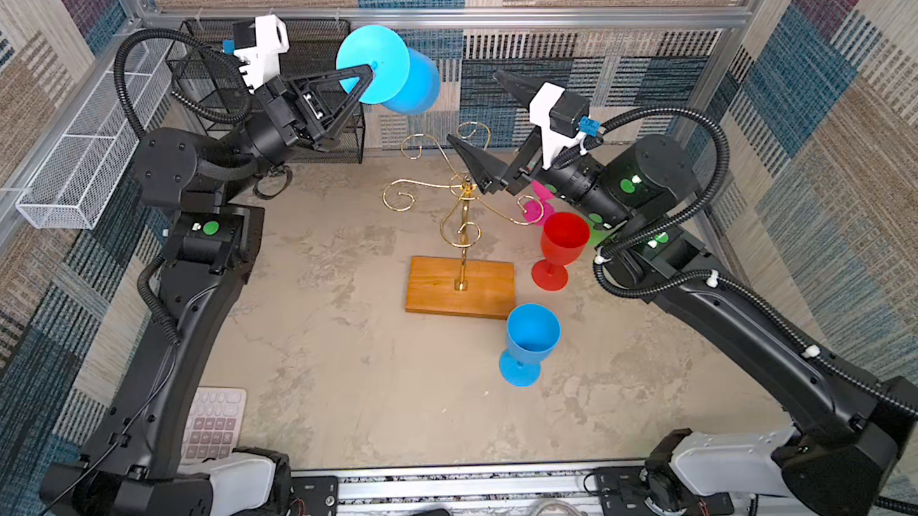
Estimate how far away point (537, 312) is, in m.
0.769
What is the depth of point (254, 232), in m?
0.494
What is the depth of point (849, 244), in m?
0.756
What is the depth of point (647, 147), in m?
0.452
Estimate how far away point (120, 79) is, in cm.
51.9
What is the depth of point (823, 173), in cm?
80.3
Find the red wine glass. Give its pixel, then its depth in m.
(563, 243), 0.854 m
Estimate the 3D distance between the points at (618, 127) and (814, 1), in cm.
65.9
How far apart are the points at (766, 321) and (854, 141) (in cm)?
49.5
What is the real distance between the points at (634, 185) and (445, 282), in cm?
57.3
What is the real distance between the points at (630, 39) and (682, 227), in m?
0.666
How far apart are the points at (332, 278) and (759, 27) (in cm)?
99.2
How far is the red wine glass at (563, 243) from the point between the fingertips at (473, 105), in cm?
40.7
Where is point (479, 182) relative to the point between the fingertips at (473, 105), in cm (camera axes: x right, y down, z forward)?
0.6, 8.7, -0.1
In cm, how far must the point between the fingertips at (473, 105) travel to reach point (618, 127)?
16.5
